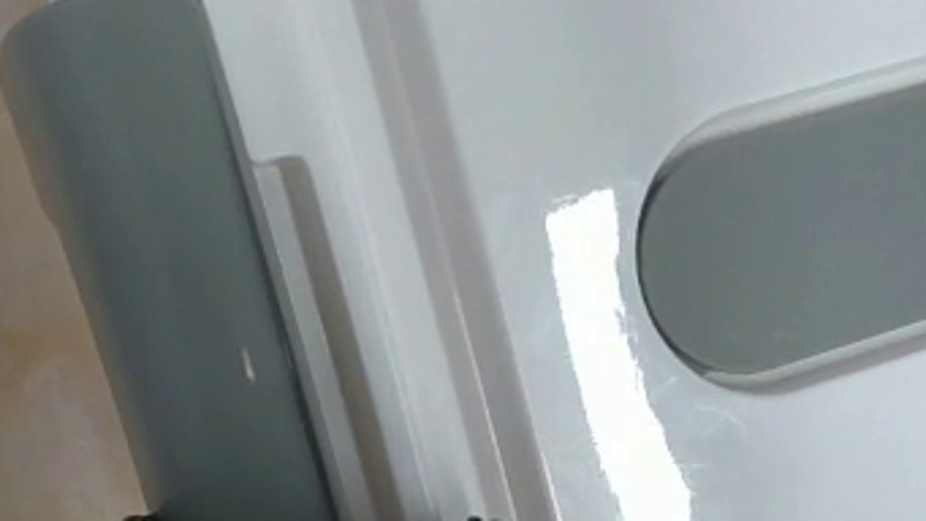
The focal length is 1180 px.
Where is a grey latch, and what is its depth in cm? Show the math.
Pixel: (104, 61)
Edges: (127, 437), (301, 384)
Size in pixels = sqrt((301 - 127)**2 + (437 - 384)**2) = 182 px
Real size ~ 2.1 cm
Depth = focal length * real size / size in pixels = 1180 * 2.1 / 182 = 13.6 cm
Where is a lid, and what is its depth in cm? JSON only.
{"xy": [848, 93], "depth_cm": 15.3}
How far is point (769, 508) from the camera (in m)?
0.153
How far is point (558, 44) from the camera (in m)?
0.144
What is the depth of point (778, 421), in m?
0.153
